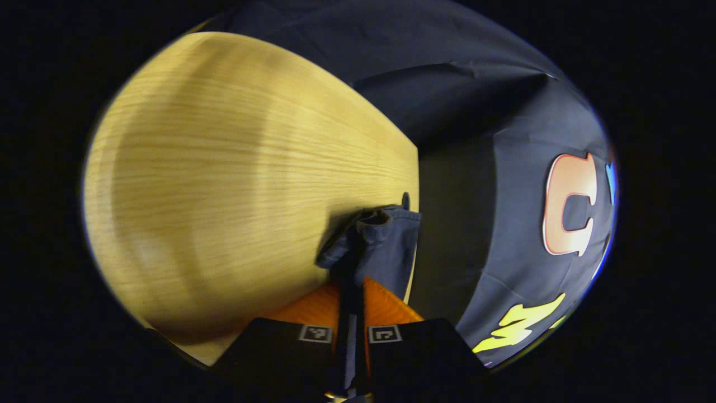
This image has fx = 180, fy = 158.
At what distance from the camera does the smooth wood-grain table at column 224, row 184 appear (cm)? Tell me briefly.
Roughly 6.2 cm from the viewpoint.

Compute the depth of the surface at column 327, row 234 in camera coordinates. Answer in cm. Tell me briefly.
That's 12.7 cm.

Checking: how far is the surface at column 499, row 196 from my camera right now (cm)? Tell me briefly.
28.8 cm from the camera.

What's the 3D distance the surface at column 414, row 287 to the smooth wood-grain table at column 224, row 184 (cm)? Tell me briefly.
~52.7 cm

